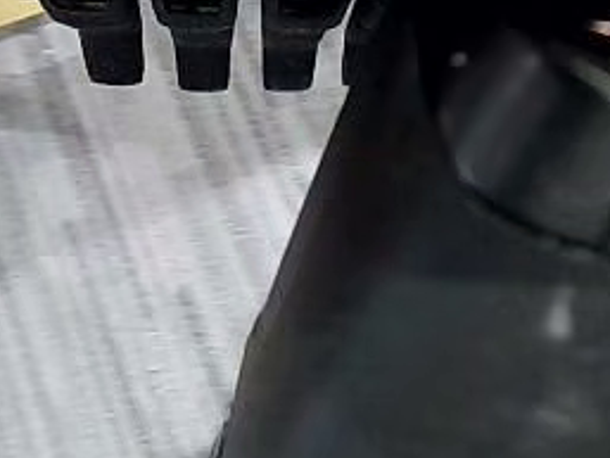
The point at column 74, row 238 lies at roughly 62.1 centimeters from the camera.
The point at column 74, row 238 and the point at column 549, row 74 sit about 61.1 centimeters from each other.
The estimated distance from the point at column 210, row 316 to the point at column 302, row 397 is 55.6 centimeters.
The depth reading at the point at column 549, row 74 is 5.1 centimeters.
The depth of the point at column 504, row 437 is 6.9 centimeters.
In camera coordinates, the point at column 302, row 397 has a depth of 7.6 centimeters.
